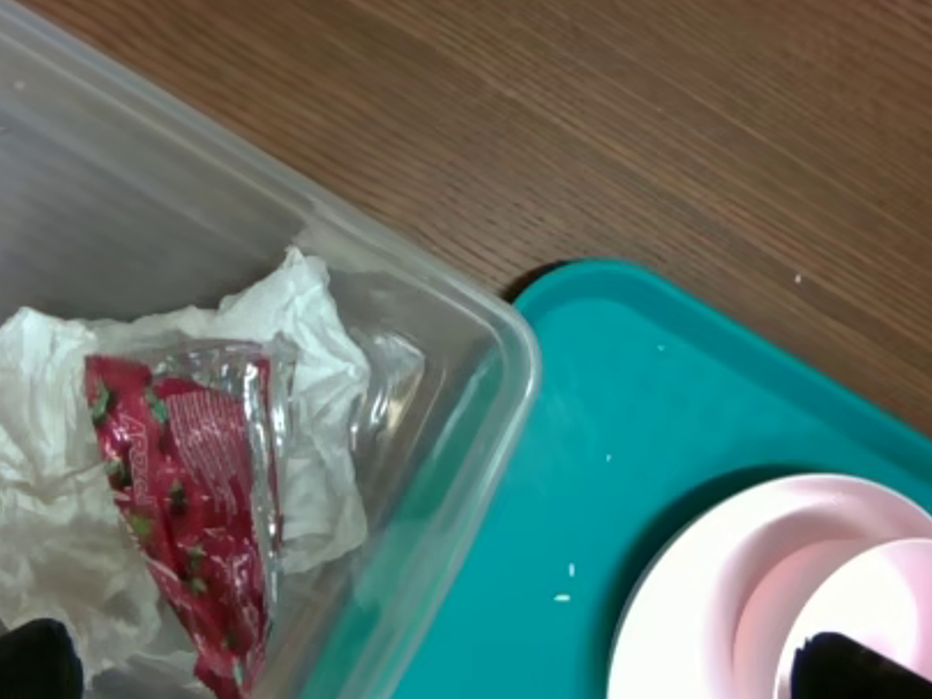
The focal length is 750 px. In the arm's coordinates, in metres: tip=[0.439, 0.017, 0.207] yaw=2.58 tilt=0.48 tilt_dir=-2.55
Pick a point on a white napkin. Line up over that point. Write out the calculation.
White napkin: at (24, 499)
Where the gripper would land: (334, 479)
Error right in the picture ≈ -0.103 m
Error up in the picture ≈ -0.005 m
Picture right, in the arm's axes = (cos(yaw), sin(yaw)) = (cos(2.58), sin(2.58)) = (-0.846, 0.533)
Picture up, in the arm's axes = (-sin(yaw), cos(yaw)) = (-0.533, -0.846)
Move = error right × picture right + error up × picture up = -0.103 × (-0.846, 0.533) + (-0.005) × (-0.533, -0.846) = (0.090, -0.051) m
Goal = tip + move = (0.439, 0.017) + (0.090, -0.051) = (0.529, -0.034) m
Length of the move = √(0.090² + (-0.051)²) = 0.103 m
Lined up already (within 0.02 m)? 0.103 ≥ 0.02, so no
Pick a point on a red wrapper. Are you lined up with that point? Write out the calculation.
Red wrapper: at (188, 409)
Where the gripper would land: (334, 479)
Error right in the picture ≈ -0.048 m
Error up in the picture ≈ 0.025 m
Picture right, in the arm's axes = (cos(yaw), sin(yaw)) = (cos(2.58), sin(2.58)) = (-0.846, 0.533)
Picture up, in the arm's axes = (-sin(yaw), cos(yaw)) = (-0.533, -0.846)
Move = error right × picture right + error up × picture up = -0.048 × (-0.846, 0.533) + 0.025 × (-0.533, -0.846) = (0.027, -0.047) m
Goal = tip + move = (0.439, 0.017) + (0.027, -0.047) = (0.466, -0.030) m
Length of the move = √(0.027² + (-0.047)²) = 0.054 m
Lined up (within 0.02 m)? 0.054 ≥ 0.02, so no
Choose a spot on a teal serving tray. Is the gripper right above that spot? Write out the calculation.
Teal serving tray: at (684, 414)
Where the gripper would land: (334, 479)
Error right in the picture ≈ 0.154 m
Error up in the picture ≈ 0.021 m
Picture right, in the arm's axes = (cos(yaw), sin(yaw)) = (cos(2.58), sin(2.58)) = (-0.846, 0.533)
Picture up, in the arm's axes = (-sin(yaw), cos(yaw)) = (-0.533, -0.846)
Move = error right × picture right + error up × picture up = 0.154 × (-0.846, 0.533) + 0.021 × (-0.533, -0.846) = (-0.141, 0.064) m
Goal = tip + move = (0.439, 0.017) + (-0.141, 0.064) = (0.298, 0.081) m
Length of the move = √((-0.141)² + 0.064²) = 0.155 m
Lined up (within 0.02 m)? 0.155 ≥ 0.02, so no
